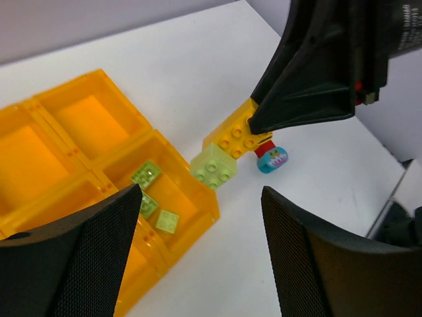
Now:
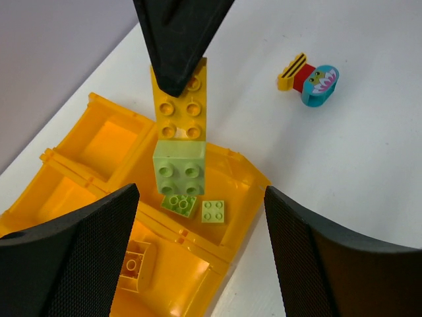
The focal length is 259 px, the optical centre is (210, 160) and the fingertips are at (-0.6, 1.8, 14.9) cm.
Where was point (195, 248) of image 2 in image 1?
[154, 248]
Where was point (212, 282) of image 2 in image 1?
[151, 279]
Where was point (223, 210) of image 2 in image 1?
[176, 224]
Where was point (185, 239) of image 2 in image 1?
[150, 238]
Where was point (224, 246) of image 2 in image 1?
[172, 253]
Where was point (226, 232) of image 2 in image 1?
[177, 242]
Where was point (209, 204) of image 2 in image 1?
[166, 214]
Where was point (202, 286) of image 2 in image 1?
[144, 281]
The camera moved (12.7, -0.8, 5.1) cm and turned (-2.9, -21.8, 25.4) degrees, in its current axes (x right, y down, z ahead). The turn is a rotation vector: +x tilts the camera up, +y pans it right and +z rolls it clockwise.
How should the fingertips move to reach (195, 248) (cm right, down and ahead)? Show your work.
In image 1: (154, 248)
Lens distortion: small
With the camera's turn undone = (154, 248) rotated by (2.9, 21.8, -25.4) degrees = (291, 229)
Disparity in x = 291 − 195 = 96 px
Pixels from centre = 291 − 210 = 81 px
Depth = (focal length × move right − pixels from centre × move ahead) / disparity = (259 × 12.7 − 81 × 5.1) / 96 = (3289.3 − 413.1) / 96 = 2876.2 / 96 = 30.0 cm
Right of the camera = (x − centre x) × depth / focal length = (195 − 210) × 30.0 / 259 = -1.7 cm
Down from the camera = (y − centre y) × depth / focal length = (248 − 160) × 30.0 / 259 = 10.2 cm
Offset = (right, down, depth) − fingertips = (-1.7, 10.2, 30.0) − (-0.6, 1.8, 14.9) = (-1.1, 8.4, 15.1) cm
Between the fingers? no
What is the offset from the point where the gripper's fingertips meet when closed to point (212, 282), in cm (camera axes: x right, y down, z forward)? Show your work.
In image 1: (151, 279)
Lens distortion: small
With the camera's turn undone = (151, 279) rotated by (2.9, 21.8, -25.4) degrees = (302, 258)
Disparity in x = 302 − 212 = 90 px
Pixels from centre = 302 − 210 = 92 px
Depth = (focal length × move right − pixels from centre × move ahead) / disparity = (259 × 12.7 − 92 × 5.1) / 90 = (3289.3 − 469.2) / 90 = 2820.1 / 90 = 31.3 cm
Right of the camera ≈ 0.3 cm
Down from the camera ≈ 14.9 cm
Offset = (right, down, depth) − fingertips = (0.3, 14.9, 31.3) − (-0.6, 1.8, 14.9) = (0.9, 13.1, 16.4) cm
Between the fingers? no
